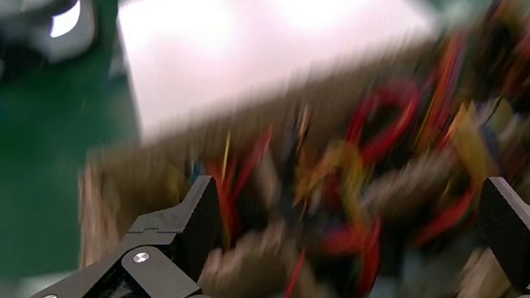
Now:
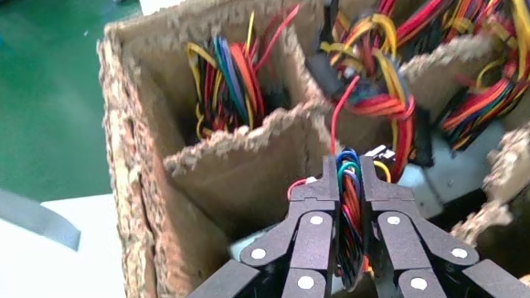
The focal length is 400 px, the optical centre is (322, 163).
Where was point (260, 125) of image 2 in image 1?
[237, 243]
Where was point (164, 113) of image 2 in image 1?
hidden
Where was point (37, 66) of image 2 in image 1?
[32, 136]
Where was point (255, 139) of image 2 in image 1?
[227, 270]
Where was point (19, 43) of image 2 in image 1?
[17, 114]
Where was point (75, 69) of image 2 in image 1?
[70, 140]
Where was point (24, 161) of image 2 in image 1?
[12, 233]
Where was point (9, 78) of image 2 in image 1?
[4, 148]
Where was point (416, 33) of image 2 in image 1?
[384, 153]
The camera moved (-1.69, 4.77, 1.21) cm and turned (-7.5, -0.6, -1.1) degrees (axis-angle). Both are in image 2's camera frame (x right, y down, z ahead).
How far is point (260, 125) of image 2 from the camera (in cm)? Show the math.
Same point in image 1: (237, 243)
Lens distortion: small
With the camera's turn undone = (237, 243) rotated by (7.5, 0.6, 1.1) degrees = (242, 188)
Parallax in y = 188 − 125 = 63 px
Pixels from centre = 188 − 163 = 25 px
Depth = (focal length × move down − pixels from centre × move ahead) / parallax = (400 × 4.77 − 25 × 1.21) / 63 = (1908 − 30.25) / 63 = 1877.75 / 63 = 29.8 cm
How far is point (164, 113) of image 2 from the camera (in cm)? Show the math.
Same point in image 1: hidden, so can't triangulate
Depth ≈ 30.9 cm
